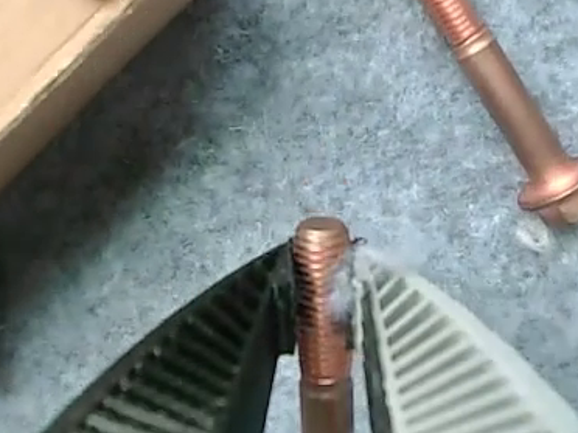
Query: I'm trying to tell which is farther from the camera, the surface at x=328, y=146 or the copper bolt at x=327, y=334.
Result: the surface at x=328, y=146
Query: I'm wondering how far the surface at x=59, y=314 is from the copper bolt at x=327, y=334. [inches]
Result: roughly 3.5 inches
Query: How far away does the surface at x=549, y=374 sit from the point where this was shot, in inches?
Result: roughly 7.1 inches
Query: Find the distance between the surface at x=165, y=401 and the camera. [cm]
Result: roughly 9.6 centimetres
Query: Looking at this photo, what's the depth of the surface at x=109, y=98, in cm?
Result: roughly 16.6 centimetres
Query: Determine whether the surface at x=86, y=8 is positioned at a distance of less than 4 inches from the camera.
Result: no
